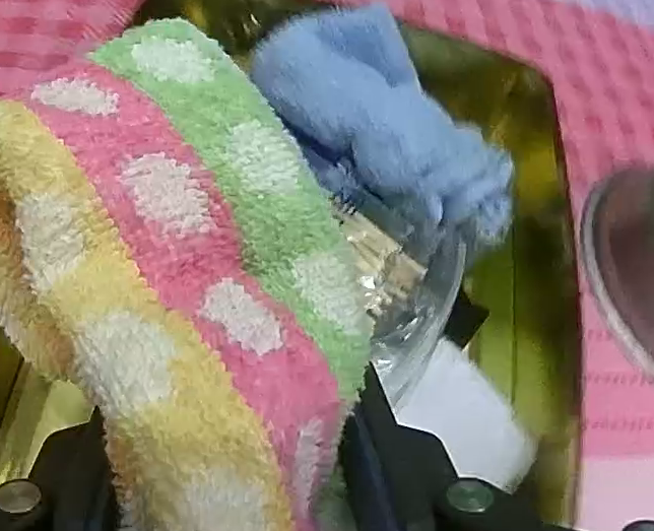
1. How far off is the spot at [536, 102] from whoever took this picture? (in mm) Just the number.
251
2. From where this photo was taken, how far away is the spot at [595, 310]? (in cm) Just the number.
26.2
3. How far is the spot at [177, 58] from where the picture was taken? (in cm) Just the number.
9.7
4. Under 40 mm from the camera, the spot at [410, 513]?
Nope
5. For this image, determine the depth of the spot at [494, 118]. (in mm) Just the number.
275
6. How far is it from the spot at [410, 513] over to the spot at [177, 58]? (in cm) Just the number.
7.9
